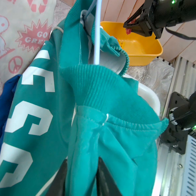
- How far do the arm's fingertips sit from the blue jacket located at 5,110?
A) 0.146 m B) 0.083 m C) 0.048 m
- A) 0.146 m
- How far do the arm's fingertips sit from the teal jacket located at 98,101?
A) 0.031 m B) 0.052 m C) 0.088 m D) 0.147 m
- B) 0.052 m
